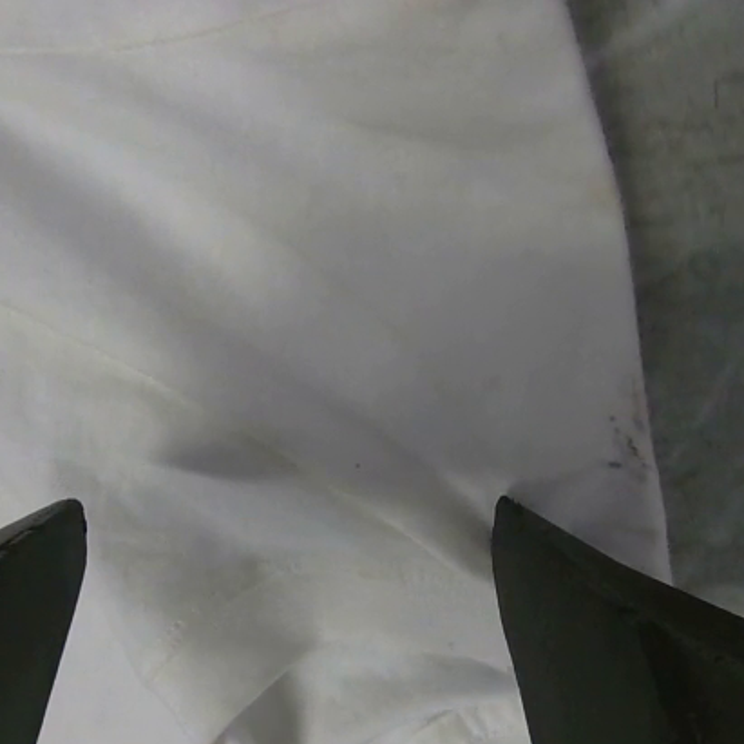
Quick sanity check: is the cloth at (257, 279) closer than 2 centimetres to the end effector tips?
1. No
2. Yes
1
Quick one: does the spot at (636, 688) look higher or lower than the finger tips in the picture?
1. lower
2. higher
1
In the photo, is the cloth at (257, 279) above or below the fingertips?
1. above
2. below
1
